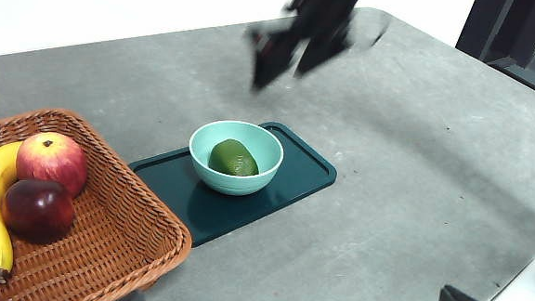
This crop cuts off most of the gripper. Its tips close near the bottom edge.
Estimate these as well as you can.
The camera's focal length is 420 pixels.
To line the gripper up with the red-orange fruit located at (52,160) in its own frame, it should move 25 centimeters left and 5 centimeters down.
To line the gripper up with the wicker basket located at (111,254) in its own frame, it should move 19 centimeters left and 14 centimeters down.
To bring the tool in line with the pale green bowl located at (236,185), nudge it left.
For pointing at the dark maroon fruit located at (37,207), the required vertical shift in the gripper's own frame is down.
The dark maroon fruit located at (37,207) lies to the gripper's left.
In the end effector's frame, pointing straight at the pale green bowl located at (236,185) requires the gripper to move down.
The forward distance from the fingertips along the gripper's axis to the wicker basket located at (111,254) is 29 centimeters.
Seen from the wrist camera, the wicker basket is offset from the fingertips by 19 centimeters left.
